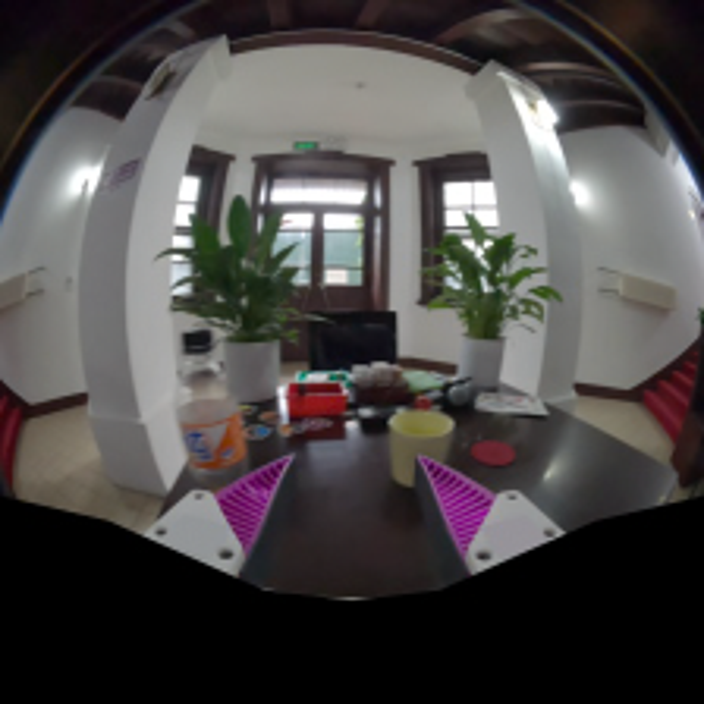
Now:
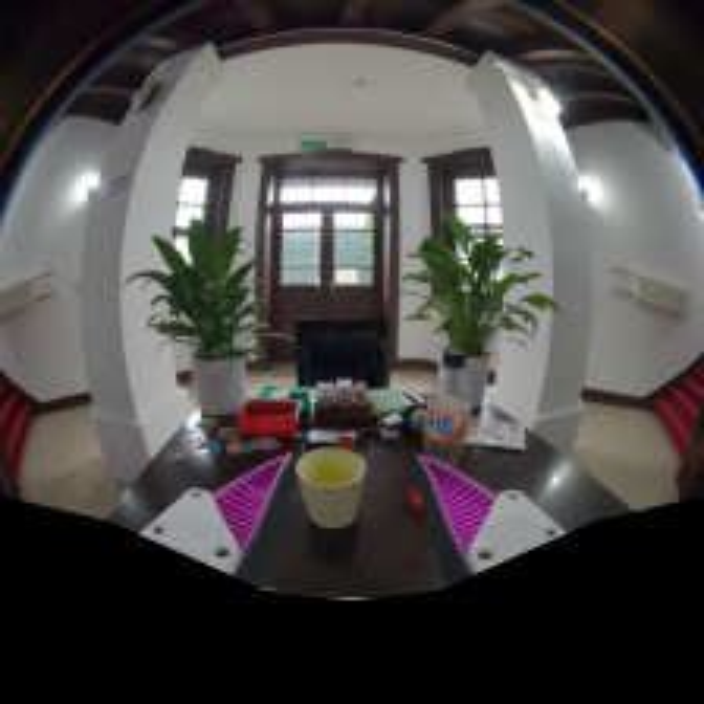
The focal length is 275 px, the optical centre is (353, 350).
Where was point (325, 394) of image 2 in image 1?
[363, 375]
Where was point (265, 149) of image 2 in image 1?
[259, 148]
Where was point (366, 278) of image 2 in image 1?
[355, 278]
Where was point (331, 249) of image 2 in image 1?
[321, 250]
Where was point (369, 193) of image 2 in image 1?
[359, 195]
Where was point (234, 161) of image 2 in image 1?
[227, 160]
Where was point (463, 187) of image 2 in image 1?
[452, 189]
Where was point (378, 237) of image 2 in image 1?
[368, 238]
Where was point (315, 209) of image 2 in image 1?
[306, 209]
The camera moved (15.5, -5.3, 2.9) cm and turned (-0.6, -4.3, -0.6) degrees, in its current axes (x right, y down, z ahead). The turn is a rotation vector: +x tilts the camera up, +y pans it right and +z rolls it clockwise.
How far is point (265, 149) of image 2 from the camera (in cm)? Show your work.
In image 1: (259, 148)
Lens distortion: too large to triangulate
Depth ~ 294.0 cm
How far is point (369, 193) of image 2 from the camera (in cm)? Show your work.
In image 1: (359, 195)
Lens distortion: too large to triangulate
Depth ~ 359.1 cm
